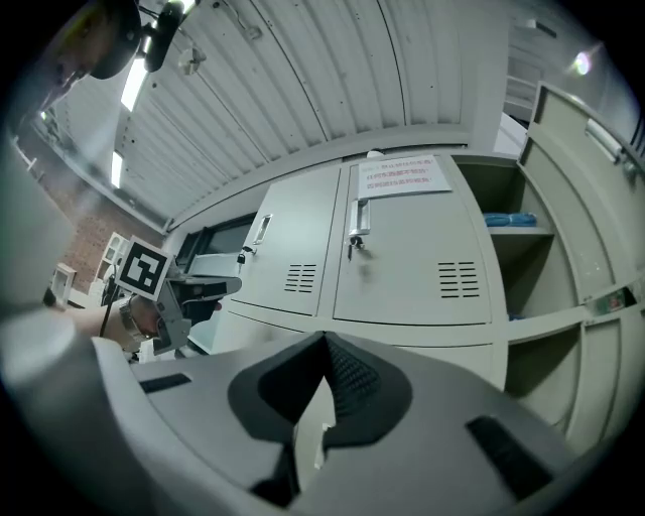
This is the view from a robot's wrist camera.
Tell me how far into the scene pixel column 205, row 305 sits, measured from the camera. It's 0.217 m away.
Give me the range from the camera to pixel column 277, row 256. The camera is 0.362 m from pixel column 277, row 256.
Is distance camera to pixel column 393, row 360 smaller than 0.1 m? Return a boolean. true
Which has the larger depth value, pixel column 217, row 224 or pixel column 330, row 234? Pixel column 217, row 224 is further.
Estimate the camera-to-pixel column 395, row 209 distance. 0.297 m or so.
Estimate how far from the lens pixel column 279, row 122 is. Maybe 1.107 m.
